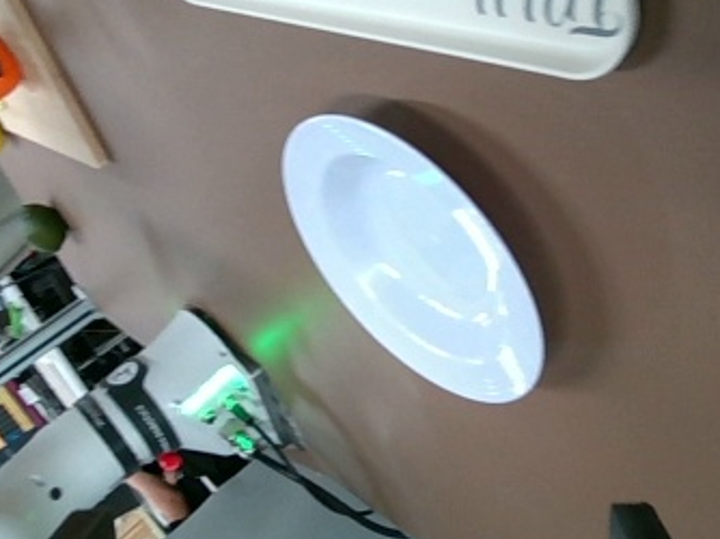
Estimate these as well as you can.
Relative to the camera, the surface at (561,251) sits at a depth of 0.46m.
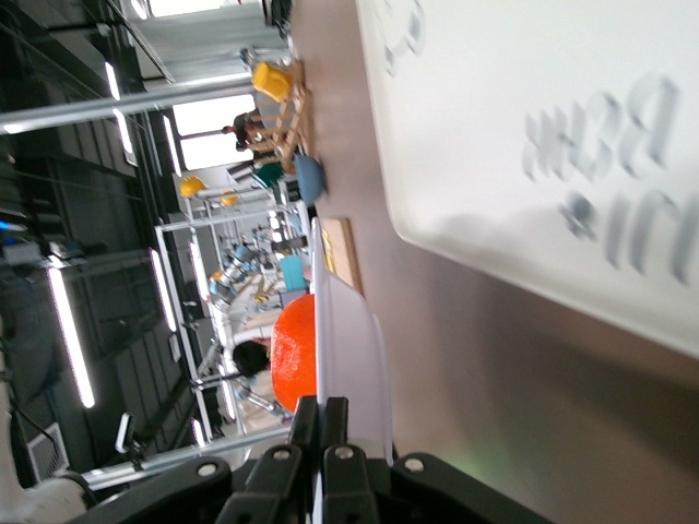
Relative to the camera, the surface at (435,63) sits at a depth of 0.29m.
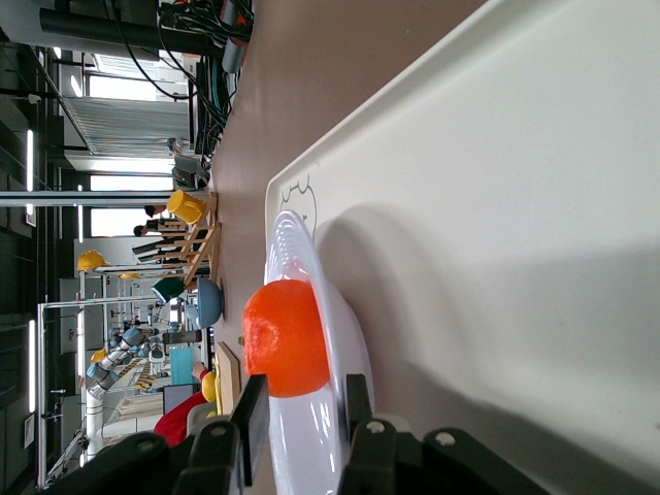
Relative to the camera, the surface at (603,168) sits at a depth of 0.10m.
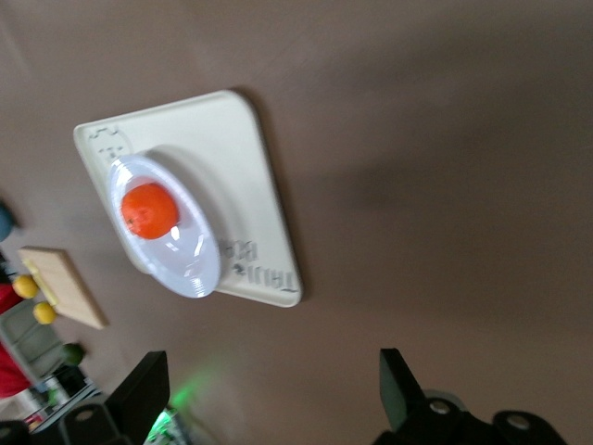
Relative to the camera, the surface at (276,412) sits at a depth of 0.63m.
